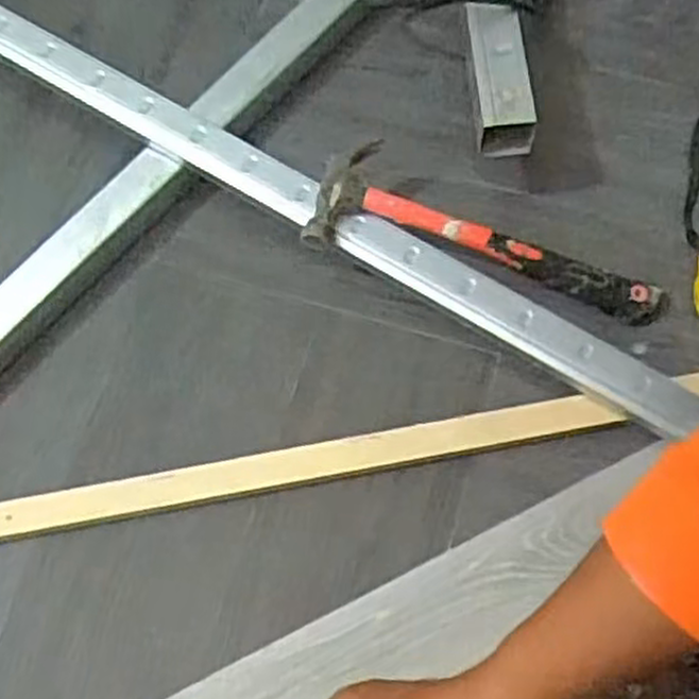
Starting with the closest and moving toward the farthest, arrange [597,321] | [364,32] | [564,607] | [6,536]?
[564,607]
[6,536]
[597,321]
[364,32]

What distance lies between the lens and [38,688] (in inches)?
23.99

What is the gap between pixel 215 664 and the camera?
0.622 m

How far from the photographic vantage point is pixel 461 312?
0.663m

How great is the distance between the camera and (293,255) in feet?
2.336

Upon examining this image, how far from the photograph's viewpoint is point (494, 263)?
0.686 m

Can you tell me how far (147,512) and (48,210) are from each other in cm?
27.8

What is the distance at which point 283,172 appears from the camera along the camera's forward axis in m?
0.688

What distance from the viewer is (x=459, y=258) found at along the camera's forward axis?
2.213 ft

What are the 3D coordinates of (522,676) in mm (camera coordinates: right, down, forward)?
(90, 170, 436)

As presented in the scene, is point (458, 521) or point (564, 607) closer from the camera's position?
point (564, 607)

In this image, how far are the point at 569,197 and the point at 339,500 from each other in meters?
0.329

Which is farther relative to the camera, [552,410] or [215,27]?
[215,27]

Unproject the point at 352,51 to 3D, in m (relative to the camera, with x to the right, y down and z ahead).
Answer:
(0.002, -0.273, 0.782)

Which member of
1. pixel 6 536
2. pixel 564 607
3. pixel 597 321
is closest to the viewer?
pixel 564 607

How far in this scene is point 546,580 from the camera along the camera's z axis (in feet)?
2.065

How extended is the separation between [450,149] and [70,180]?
327 mm

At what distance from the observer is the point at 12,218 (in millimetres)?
718

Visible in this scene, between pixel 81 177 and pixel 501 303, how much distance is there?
0.367 metres

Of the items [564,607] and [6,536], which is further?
[6,536]

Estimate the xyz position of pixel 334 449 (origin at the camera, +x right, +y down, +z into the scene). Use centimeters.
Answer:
(-1.2, 7.7, 64.2)

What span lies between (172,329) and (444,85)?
0.359 m

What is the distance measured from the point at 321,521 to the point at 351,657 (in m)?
0.102
